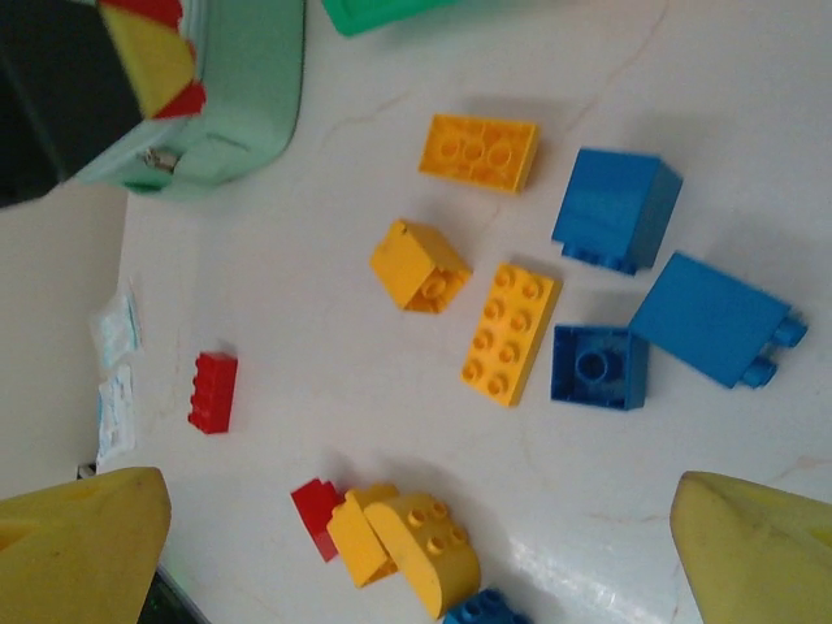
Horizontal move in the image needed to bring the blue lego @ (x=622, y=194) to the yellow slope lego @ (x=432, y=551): left.
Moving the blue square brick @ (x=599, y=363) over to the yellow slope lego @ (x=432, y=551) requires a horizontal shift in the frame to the left.
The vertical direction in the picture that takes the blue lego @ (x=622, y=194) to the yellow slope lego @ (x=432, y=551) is down.
